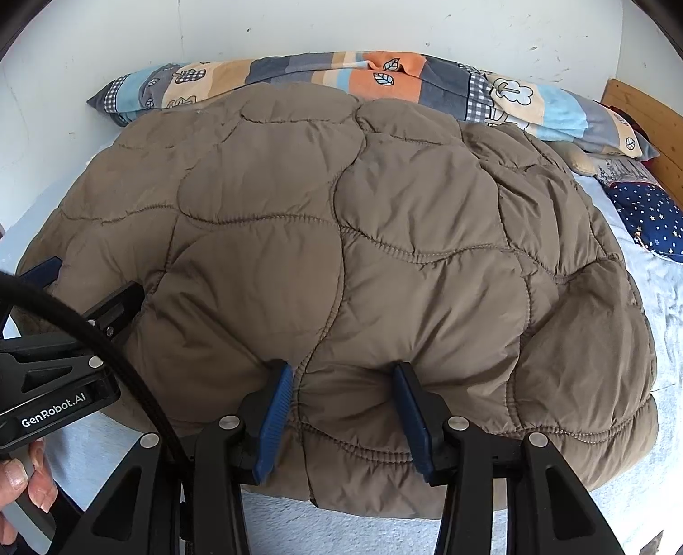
1. Quick one: the surface at (336, 257) nearer the lens than the rolled patchwork duvet near (391, 80)?
Yes.
2. How far does the camera sit from the surface at (499, 251)? Tell me briefly.
120mm, roughly.
3. For the surface at (249, 245) and the surface at (239, 424), whose distance to the camera is larger? Answer in a sentence.
The surface at (249, 245) is more distant.
4. How distant is the rolled patchwork duvet near (391, 80) from the brown quilted puffer jacket near (346, 257)? Answer in a sentence.
It comes to 638mm.
5. Does the brown quilted puffer jacket near (346, 257) fall at a range of less than 90mm from the camera?
No.
6. Range to the surface at (554, 246)? Tell me briefly.
122mm.
7. How far is the surface at (353, 346) from where the picture was taken? Tell me briefly.
108mm from the camera.
8. What's the as-the-crow-flies distance from the surface at (353, 346) to the surface at (554, 246)? Tell me briefly.
Straight line: 126mm.
